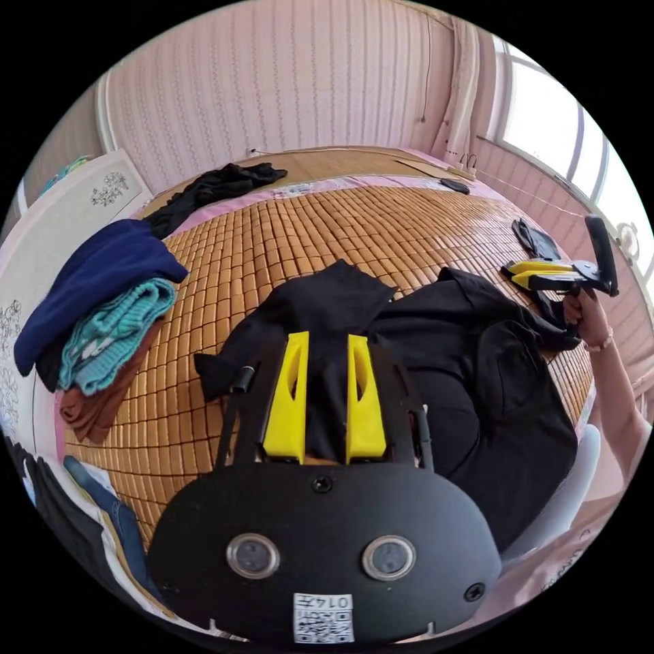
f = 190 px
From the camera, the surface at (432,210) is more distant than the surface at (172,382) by 240 millimeters.
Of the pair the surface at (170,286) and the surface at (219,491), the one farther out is the surface at (170,286).
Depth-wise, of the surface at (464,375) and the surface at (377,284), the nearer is the surface at (464,375).
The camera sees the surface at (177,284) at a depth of 309 millimeters.
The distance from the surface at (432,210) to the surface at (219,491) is 670 millimeters.
